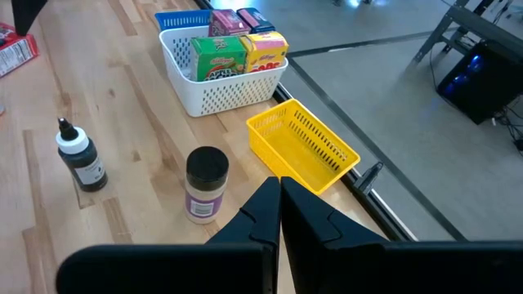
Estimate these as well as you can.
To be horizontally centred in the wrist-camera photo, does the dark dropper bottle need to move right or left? right
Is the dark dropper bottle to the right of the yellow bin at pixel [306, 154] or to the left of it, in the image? left
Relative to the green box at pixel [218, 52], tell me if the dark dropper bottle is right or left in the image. left
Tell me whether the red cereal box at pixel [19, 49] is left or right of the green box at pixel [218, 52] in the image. left
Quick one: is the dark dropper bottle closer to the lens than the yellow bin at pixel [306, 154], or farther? closer
